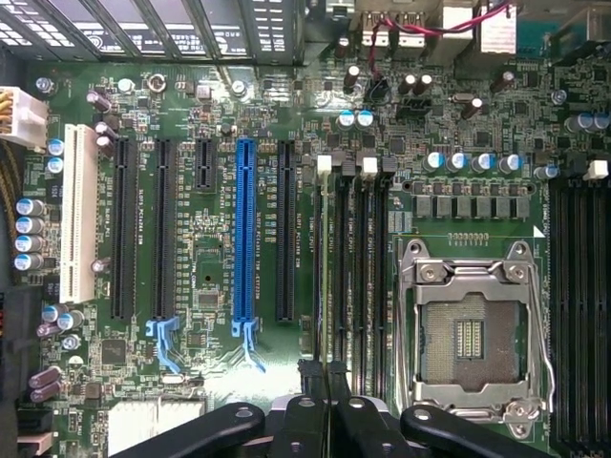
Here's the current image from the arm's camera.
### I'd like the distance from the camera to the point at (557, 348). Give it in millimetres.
193 mm

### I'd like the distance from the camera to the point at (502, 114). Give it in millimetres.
199 mm

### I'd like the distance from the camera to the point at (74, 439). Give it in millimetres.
188 mm

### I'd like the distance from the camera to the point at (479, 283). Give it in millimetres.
188 mm

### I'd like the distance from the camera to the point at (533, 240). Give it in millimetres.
197 mm

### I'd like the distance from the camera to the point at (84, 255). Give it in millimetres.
181 mm

